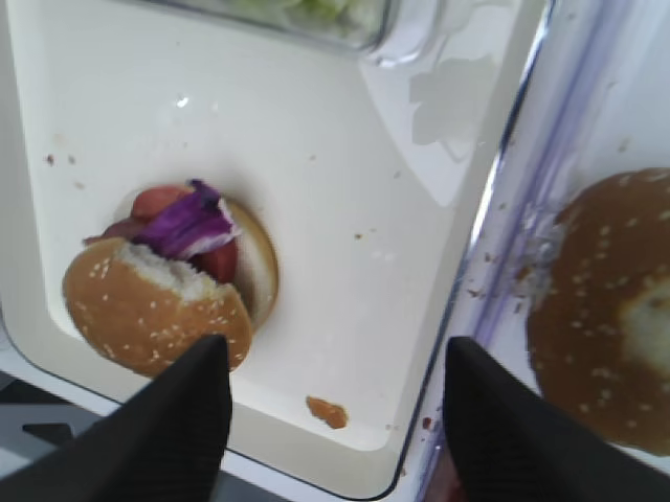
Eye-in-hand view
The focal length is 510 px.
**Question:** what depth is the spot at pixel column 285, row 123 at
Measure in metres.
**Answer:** roughly 0.221 metres

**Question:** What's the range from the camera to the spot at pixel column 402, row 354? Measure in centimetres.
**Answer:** roughly 25.2 centimetres

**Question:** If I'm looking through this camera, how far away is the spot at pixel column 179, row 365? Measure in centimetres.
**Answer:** roughly 10.1 centimetres

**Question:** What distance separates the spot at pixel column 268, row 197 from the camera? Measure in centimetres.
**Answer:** roughly 23.9 centimetres

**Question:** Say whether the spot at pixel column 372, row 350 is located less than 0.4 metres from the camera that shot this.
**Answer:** yes

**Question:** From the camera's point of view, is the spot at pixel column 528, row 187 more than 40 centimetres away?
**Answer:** no

